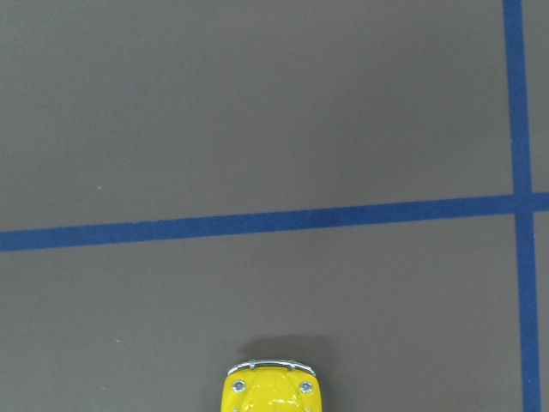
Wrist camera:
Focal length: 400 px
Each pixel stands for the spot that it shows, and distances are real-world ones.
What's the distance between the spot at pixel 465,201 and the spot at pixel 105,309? 7.6 in
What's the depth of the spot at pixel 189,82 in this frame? 7.8 in
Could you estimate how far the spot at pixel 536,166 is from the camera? 8.3 in
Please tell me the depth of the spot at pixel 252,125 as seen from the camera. 7.9 in
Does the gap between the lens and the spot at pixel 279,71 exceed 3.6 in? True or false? true
